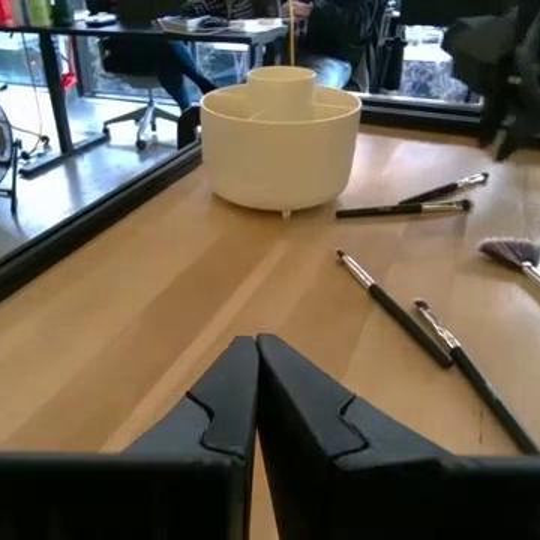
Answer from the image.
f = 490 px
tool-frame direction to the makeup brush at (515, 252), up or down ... Down
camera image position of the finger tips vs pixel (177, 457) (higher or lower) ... Higher
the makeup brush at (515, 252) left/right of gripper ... Right
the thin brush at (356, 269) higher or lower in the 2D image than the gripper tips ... Higher
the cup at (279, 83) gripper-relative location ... 5.1 centimeters right, 6.8 centimeters up, 36.2 centimeters forward
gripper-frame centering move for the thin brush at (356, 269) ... 10.1 centimeters right, 6.7 centimeters down
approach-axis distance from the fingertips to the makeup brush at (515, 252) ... 26.8 centimeters
